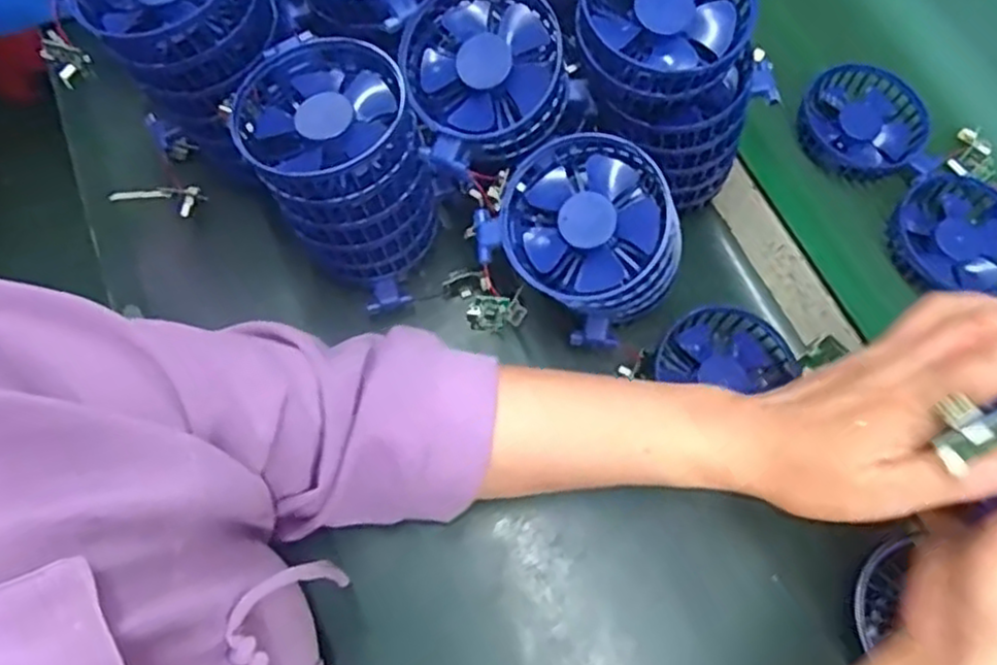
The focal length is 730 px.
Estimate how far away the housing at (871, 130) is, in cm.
55.5
